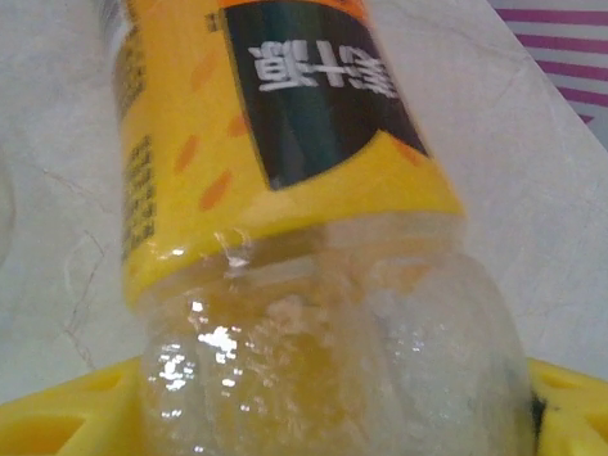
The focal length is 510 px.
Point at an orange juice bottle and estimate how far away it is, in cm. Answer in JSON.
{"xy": [333, 359], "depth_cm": 6.2}
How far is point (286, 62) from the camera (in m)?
0.073
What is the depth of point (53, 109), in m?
0.127
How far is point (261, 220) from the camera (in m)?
0.063
